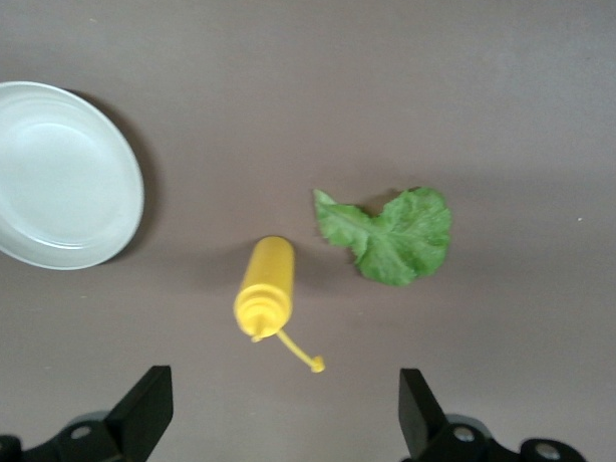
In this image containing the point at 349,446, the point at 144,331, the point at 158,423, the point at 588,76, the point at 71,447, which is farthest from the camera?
the point at 349,446

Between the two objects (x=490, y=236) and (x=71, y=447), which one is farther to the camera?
(x=490, y=236)

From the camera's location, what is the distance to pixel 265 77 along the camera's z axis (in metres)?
0.398

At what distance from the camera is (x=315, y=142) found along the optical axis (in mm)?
418

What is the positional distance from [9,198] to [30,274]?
0.316ft

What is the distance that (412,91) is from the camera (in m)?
0.402

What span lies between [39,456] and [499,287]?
0.483 metres

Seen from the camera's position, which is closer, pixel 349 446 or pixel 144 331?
pixel 144 331

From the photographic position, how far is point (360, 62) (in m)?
0.394

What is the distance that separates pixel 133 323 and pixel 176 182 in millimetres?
195

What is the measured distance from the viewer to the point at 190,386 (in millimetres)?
520

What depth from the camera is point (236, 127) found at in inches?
16.28

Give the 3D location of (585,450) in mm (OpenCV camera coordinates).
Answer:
(411, 325, 560)

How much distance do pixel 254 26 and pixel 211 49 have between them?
49 mm

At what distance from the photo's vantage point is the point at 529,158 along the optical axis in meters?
0.424

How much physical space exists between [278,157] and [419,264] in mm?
204

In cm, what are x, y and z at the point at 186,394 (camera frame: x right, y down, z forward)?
(-16.6, 22.2, 52.5)

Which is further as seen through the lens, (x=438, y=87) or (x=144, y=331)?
(x=144, y=331)

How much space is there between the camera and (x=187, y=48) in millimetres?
390

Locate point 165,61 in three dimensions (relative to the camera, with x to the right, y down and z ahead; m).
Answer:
(-0.144, -0.171, 0.393)

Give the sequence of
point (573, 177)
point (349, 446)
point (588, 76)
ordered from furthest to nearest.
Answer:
1. point (349, 446)
2. point (573, 177)
3. point (588, 76)

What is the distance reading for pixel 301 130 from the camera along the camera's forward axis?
0.415 m

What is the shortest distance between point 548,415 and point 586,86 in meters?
0.439
